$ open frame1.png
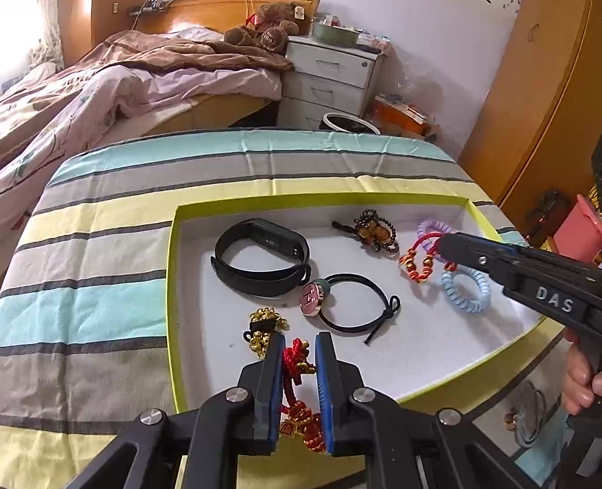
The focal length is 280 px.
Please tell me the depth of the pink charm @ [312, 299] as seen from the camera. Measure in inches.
6.5 in.
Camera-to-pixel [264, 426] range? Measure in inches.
2.4 in.
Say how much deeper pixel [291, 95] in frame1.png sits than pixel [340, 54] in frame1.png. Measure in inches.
8.1 in.
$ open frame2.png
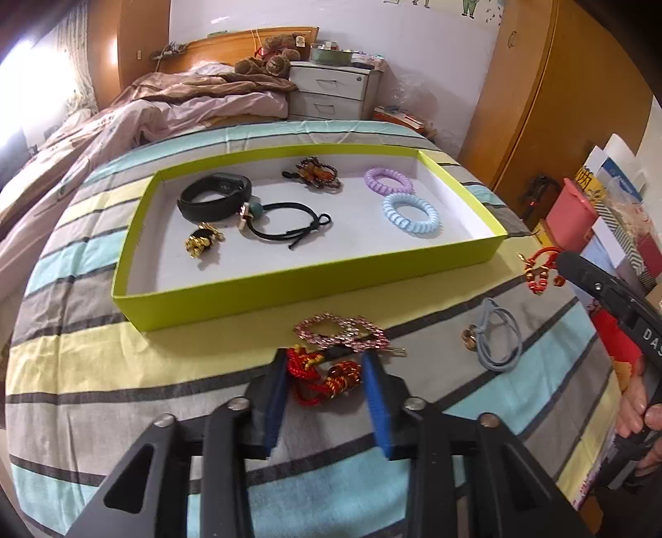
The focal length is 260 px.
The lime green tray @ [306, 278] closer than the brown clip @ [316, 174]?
Yep.
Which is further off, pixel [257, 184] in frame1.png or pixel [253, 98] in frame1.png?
Pixel [253, 98] in frame1.png.
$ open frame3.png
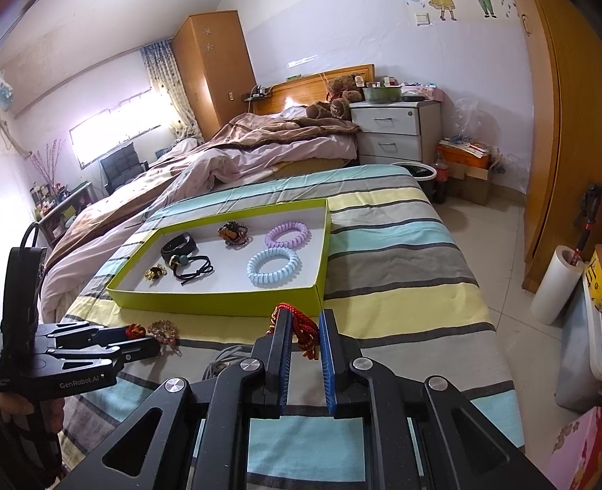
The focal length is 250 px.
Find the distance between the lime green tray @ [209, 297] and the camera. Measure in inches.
7.8 in.
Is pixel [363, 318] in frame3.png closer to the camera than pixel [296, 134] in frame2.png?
Yep.
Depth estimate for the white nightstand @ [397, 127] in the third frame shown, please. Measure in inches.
42.0 in.
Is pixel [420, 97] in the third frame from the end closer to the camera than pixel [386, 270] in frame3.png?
Nope.
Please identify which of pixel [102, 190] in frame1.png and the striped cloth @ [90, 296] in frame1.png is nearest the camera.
The striped cloth @ [90, 296] in frame1.png.
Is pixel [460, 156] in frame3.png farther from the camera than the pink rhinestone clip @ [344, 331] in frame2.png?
Yep.
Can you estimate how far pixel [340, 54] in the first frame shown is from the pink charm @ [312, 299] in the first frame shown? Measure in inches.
46.7 in.
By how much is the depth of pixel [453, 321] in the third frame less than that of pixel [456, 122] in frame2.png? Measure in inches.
41.4 in.
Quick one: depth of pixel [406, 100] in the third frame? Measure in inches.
39.5 in.
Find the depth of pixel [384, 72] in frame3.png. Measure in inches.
52.1 in.
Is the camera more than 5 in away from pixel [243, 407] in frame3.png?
Nope.
